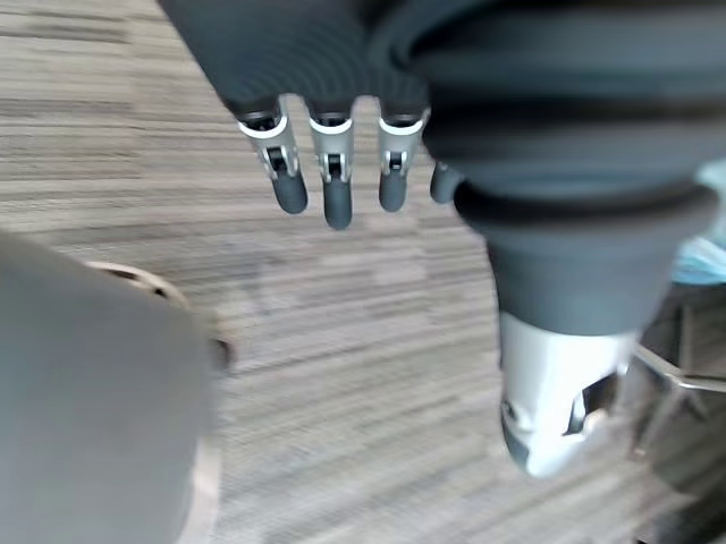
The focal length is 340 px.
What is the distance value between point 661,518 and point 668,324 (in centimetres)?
50.7

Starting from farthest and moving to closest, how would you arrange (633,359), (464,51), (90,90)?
(633,359) > (90,90) > (464,51)

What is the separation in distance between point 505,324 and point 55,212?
2.065 feet

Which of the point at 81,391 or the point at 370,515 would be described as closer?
the point at 81,391

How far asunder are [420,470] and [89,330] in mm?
621

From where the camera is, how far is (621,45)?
1.50 inches

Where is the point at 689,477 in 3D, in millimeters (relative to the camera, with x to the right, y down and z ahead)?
(874, 547, 938)

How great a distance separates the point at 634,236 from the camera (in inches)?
1.99

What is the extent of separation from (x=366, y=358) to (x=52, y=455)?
0.508 m

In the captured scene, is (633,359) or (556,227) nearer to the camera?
(556,227)

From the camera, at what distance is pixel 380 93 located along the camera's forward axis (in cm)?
7.3

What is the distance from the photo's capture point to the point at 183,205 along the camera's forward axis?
532 mm

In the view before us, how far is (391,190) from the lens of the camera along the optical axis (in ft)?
0.566

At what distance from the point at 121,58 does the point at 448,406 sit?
0.813 m

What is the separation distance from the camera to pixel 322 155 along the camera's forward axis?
0.464ft

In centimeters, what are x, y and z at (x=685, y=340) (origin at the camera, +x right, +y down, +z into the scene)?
(85.0, 16.3, 93.3)

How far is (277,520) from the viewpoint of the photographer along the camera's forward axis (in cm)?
53.5

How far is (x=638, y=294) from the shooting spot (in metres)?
0.057

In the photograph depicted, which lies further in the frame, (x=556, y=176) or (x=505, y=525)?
(x=505, y=525)

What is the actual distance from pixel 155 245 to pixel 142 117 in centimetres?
20.2

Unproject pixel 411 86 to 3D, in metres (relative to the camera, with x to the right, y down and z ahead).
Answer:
(0.007, -0.038, 0.067)

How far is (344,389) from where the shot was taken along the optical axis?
1.963 feet

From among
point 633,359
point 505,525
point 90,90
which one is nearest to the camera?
point 90,90
